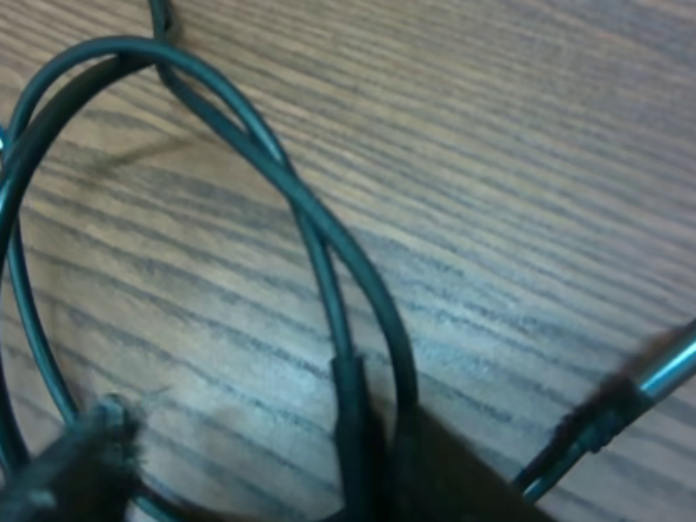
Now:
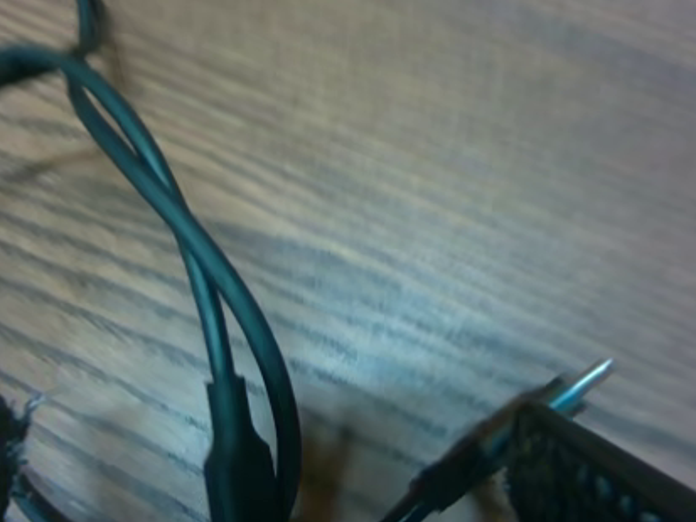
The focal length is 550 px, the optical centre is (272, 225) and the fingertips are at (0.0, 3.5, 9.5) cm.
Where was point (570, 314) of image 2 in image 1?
[641, 301]
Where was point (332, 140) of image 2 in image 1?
[394, 128]
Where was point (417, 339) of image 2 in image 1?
[481, 325]
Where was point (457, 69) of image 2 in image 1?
[520, 54]
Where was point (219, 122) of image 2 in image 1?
[280, 111]
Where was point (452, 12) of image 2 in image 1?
out of view
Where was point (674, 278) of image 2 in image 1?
out of view
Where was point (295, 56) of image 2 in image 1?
[354, 44]
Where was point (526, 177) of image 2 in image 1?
[594, 163]
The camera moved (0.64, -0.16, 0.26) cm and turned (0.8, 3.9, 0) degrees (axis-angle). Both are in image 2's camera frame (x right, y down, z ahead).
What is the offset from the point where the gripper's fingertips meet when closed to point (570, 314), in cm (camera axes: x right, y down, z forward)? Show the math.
Same point in image 1: (641, 301)
Lens distortion: small
Corrected for the turn = (641, 301) rotated by (-0.8, -3.9, 0) degrees = (590, 306)
Parallax in x = 590 − 570 = 20 px
Pixels from centre = 590 − 272 = 318 px
Depth = (focal length × move right − pixels from centre × move ahead) ÷ parallax = (550 × 0.64 − 318 × 0.26) ÷ 20 = (352 − 82.68) ÷ 20 = 269.32 ÷ 20 = 13.5 cm
Right of the camera = (x − centre x) × depth ÷ focal length = (570 − 272) × 13.5 ÷ 550 = 7.3 cm
Down from the camera = (y − centre y) × depth ÷ focal length = (314 − 225) × 13.5 ÷ 550 = 2.2 cm
From the fingertips = (right, down, depth) − fingertips = (7.3, 2.2, 13.5) − (0.0, 3.5, 9.5) = (7.3, -1.3, 4.0) cm
If I closed now, would that point be between the fingertips? no
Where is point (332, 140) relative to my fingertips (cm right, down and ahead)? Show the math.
Same point in image 1: (394, 128)
Lens distortion: small
Corrected for the turn = (394, 128) rotated by (-0.8, -3.9, 0) degrees = (355, 137)
Parallax in x = 355 − 332 = 23 px
Pixels from centre = 355 − 272 = 83 px
Depth = (focal length × move right − pixels from centre × move ahead) ÷ parallax = (550 × 0.64 − 83 × 0.26) ÷ 23 = (352 − 21.58) ÷ 23 = 330.42 ÷ 23 = 14.4 cm
Right of the camera = (x − centre x) × depth ÷ focal length = (332 − 272) × 14.4 ÷ 550 = 1.6 cm
Down from the camera = (y − centre y) × depth ÷ focal length = (140 − 225) × 14.4 ÷ 550 = -2.2 cm
From the fingertips = (right, down, depth) − fingertips = (1.6, -2.2, 14.4) − (0.0, 3.5, 9.5) = (1.6, -5.7, 4.9) cm
If I closed now, would that point be between the fingertips? no
